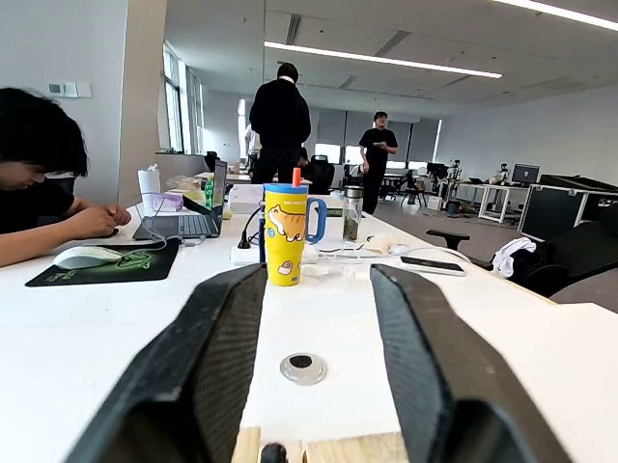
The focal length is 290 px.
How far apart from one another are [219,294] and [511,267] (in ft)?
5.213

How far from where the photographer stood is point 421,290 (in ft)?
0.238

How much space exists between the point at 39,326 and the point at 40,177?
532 millimetres

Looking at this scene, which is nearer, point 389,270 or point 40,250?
point 389,270

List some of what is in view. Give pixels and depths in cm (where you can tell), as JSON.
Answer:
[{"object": "cable grommet", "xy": [301, 367]}, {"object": "yellow mug", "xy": [287, 234], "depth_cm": 57.4}]

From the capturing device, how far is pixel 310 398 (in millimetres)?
324

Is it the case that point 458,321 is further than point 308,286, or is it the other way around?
point 308,286

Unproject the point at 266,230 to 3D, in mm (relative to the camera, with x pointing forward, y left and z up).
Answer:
(592, 97, 44)

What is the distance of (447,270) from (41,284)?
2.876ft

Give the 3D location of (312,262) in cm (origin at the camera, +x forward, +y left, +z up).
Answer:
(71.9, 0.6, -2.8)

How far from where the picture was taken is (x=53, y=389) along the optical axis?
12.37 inches

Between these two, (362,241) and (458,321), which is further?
(362,241)

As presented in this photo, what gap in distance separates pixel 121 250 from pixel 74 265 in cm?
13.4

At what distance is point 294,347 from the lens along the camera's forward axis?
0.412 meters

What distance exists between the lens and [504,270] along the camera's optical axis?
54.24 inches

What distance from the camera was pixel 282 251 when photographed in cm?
58.6

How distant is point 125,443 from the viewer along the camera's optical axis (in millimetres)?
47

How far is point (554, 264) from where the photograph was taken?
1229mm
